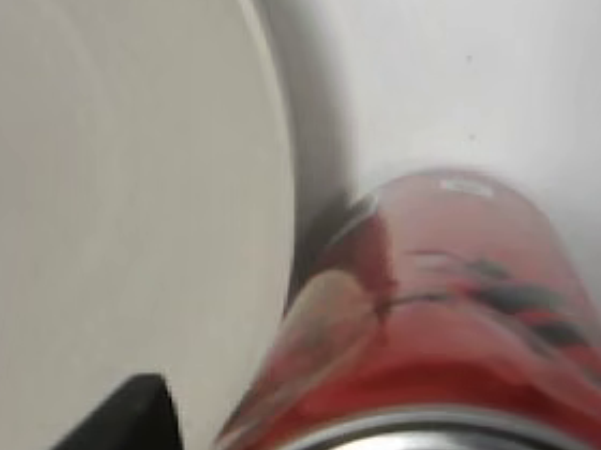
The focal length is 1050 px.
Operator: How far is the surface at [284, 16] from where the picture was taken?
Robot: I'd estimate 24.0 cm.
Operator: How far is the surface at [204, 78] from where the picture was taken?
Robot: I'd estimate 24.0 cm.
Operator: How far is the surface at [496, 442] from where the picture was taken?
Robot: I'd estimate 9.2 cm.
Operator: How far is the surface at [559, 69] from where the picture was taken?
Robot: I'd estimate 23.1 cm.
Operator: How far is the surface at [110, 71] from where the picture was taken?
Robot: I'd estimate 24.5 cm.
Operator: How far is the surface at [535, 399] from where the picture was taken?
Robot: I'd estimate 9.6 cm.
